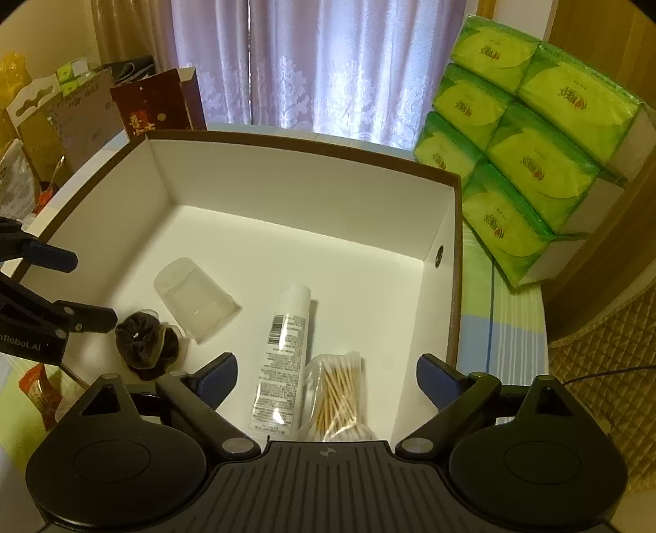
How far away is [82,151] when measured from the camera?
80.5 centimetres

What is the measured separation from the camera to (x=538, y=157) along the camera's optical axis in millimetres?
232

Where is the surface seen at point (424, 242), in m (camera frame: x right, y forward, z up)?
(0.098, 0.300, 0.042)

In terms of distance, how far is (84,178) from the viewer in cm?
41.2

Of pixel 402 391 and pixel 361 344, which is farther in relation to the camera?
pixel 361 344

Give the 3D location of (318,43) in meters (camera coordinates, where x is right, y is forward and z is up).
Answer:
(-0.035, 0.970, 0.980)

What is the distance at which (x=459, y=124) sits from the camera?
328 mm

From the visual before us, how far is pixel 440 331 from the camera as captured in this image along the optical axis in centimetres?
18.1

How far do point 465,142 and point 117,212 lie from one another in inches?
16.53

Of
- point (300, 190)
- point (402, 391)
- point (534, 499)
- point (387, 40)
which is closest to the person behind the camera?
point (534, 499)

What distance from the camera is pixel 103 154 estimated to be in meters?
0.46

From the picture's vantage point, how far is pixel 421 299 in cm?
28.4

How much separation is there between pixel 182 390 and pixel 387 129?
1.36 m

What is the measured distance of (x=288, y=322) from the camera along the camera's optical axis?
0.829 ft

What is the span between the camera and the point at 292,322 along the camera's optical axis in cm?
25.2

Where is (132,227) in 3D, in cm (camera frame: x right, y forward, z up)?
(-23.3, 30.9, 6.6)

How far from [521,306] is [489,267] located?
0.06 meters

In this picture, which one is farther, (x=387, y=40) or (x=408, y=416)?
(x=387, y=40)

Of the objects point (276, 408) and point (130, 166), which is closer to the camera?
point (276, 408)

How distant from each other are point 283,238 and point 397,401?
206 mm

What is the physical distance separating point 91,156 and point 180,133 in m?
1.03

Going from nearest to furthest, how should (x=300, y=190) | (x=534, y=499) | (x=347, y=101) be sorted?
(x=534, y=499), (x=300, y=190), (x=347, y=101)

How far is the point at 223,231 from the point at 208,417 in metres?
0.30
